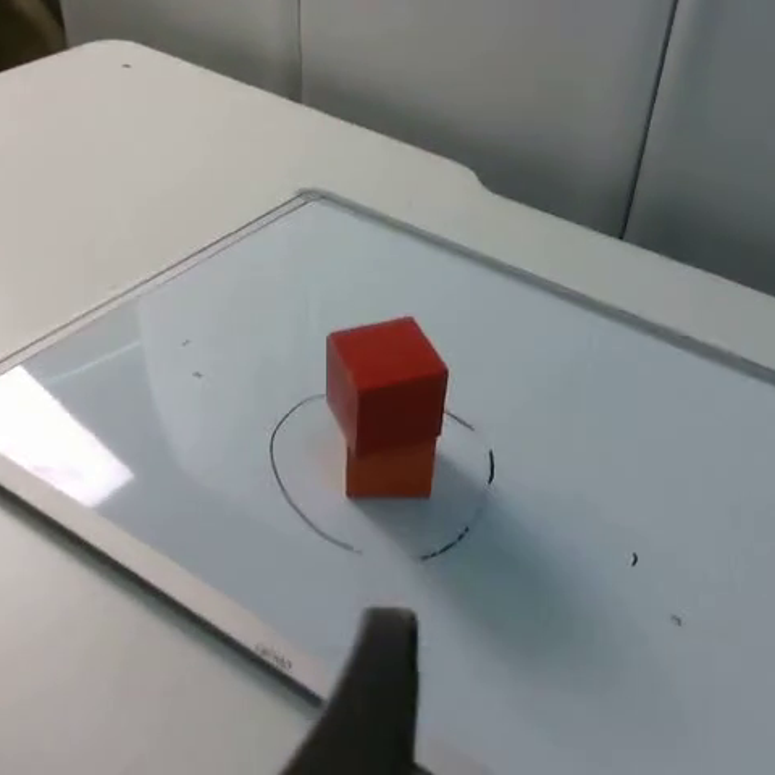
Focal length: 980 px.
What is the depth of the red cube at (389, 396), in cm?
51.8
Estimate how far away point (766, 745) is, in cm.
45.8
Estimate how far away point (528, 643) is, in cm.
49.2
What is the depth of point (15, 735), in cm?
45.0
